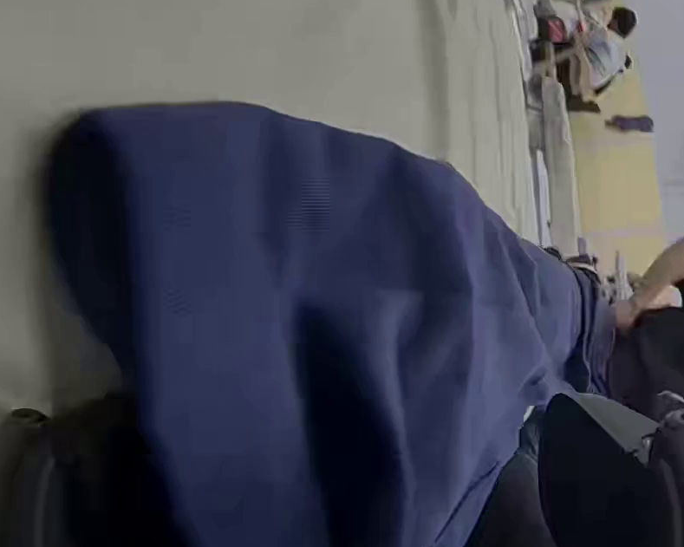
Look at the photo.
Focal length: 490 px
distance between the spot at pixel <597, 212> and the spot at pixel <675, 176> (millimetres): 3048
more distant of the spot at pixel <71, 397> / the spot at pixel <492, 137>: spot at pixel <492, 137>
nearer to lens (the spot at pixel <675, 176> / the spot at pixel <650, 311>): spot at pixel <650, 311>
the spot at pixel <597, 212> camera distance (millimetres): 4456
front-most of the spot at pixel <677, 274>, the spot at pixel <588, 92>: spot at pixel <677, 274>
